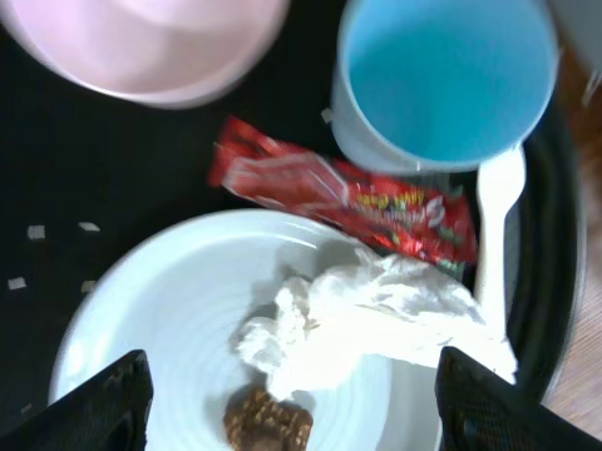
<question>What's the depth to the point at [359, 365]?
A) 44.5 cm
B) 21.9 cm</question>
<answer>B) 21.9 cm</answer>
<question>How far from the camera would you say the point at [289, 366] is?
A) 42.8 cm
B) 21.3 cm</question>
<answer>B) 21.3 cm</answer>
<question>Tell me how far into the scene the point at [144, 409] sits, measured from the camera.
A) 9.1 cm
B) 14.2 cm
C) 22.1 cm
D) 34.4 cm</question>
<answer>A) 9.1 cm</answer>
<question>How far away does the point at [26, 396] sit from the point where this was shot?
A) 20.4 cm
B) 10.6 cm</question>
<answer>A) 20.4 cm</answer>
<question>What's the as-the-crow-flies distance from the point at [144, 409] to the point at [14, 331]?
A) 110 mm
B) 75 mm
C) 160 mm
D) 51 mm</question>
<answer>C) 160 mm</answer>
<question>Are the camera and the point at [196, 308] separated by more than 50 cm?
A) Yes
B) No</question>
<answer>B) No</answer>
